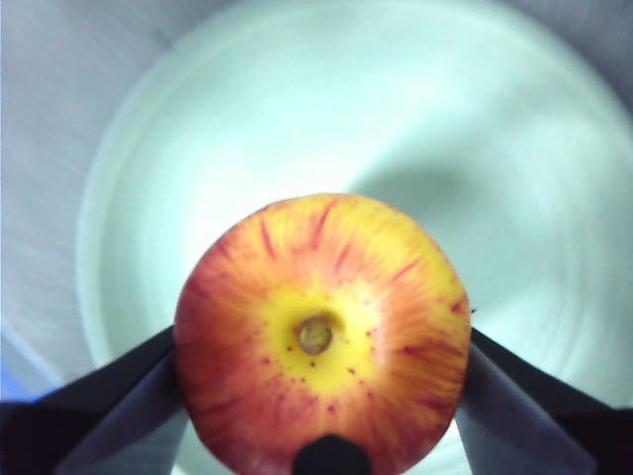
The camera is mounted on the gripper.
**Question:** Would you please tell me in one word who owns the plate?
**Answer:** Unknown

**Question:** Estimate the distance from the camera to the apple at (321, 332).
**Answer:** 8.6 centimetres

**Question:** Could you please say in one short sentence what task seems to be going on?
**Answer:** The gripper seems to be picking up a piece of fruit from a plate or placing it there.

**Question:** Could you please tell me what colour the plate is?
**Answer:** Pale mint green.

